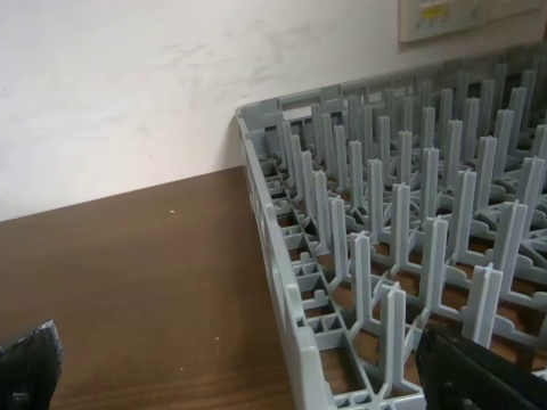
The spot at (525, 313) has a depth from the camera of 30 cm.
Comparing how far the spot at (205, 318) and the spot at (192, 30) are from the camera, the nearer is the spot at (205, 318).
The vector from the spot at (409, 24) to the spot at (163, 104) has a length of 38 cm.
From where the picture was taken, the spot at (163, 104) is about 55 cm away.
